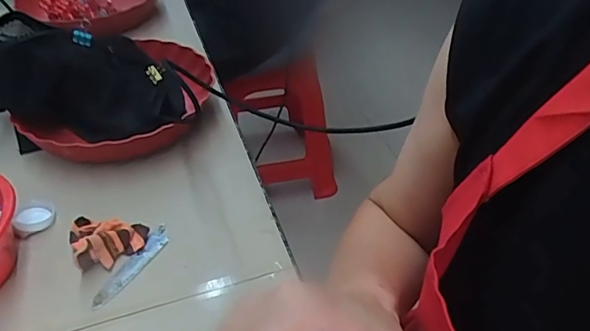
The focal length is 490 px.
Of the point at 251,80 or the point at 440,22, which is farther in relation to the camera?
the point at 440,22

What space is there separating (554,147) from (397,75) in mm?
1335

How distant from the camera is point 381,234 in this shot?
1.192ft

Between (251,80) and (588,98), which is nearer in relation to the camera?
(588,98)

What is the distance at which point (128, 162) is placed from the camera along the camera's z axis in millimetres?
580

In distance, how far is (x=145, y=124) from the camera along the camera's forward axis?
0.574 meters

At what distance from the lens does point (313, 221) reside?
1523 millimetres

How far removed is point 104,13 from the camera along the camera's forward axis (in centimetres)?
86.2

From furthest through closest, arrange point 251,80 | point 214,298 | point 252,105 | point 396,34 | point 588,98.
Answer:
1. point 252,105
2. point 396,34
3. point 251,80
4. point 214,298
5. point 588,98

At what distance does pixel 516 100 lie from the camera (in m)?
0.235

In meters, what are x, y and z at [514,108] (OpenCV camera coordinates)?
(0.106, -0.028, 0.236)

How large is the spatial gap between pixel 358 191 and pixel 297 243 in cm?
25.7

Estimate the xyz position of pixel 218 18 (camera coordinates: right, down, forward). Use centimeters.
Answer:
(-17.0, -32.7, 108.7)

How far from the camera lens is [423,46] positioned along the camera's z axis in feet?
5.033

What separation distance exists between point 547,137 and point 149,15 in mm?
841

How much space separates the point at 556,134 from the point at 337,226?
1393 mm

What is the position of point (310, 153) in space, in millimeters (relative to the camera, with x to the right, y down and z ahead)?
(45, -34, 1374)

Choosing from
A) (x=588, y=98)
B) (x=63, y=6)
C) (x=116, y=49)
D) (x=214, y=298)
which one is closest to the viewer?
(x=588, y=98)

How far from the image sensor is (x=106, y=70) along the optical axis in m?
0.587

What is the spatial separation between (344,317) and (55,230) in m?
0.425

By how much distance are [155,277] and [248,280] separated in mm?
90

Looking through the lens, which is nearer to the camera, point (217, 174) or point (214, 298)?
point (214, 298)

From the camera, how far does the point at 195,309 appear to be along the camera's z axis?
433 mm
